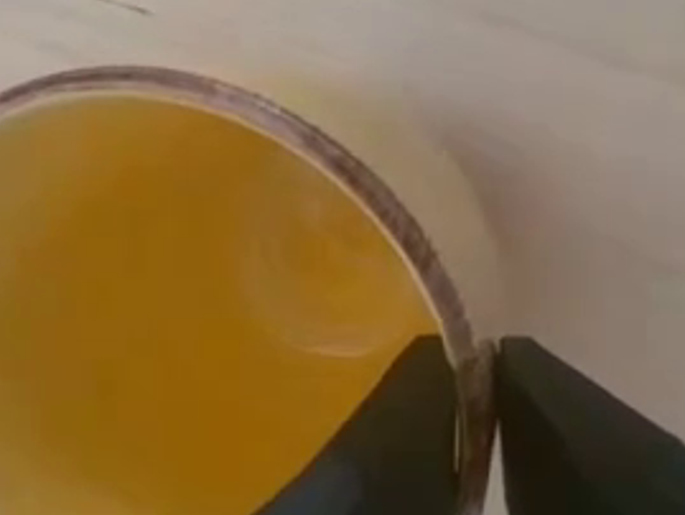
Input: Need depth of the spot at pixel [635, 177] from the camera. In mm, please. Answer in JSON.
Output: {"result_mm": 180}
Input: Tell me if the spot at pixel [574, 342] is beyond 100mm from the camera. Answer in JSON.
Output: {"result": true}
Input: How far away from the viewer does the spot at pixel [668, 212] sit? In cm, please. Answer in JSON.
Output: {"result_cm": 17.8}
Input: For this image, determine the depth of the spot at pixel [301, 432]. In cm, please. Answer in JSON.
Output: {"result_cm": 16.8}
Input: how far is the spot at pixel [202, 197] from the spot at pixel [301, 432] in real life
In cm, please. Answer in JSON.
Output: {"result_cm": 5.1}
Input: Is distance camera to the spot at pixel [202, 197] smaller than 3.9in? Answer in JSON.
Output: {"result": false}
